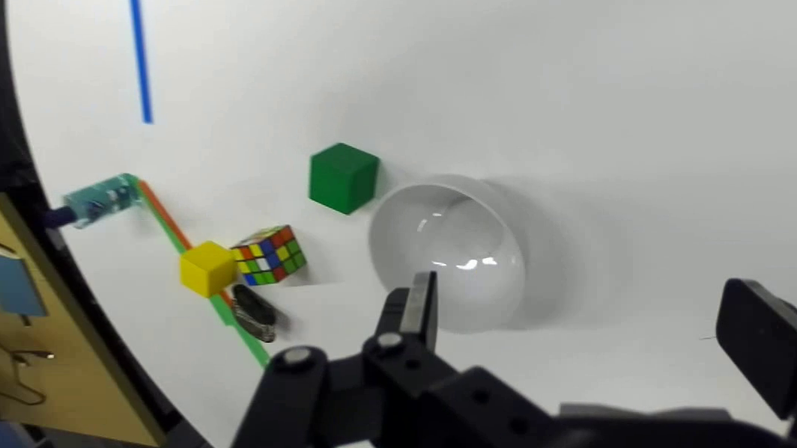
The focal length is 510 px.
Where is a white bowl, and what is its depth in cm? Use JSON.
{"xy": [440, 229], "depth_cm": 54.7}
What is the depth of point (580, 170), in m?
0.46
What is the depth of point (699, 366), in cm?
50.4
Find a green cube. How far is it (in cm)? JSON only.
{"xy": [343, 172], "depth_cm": 49.6}
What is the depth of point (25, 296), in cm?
109.7
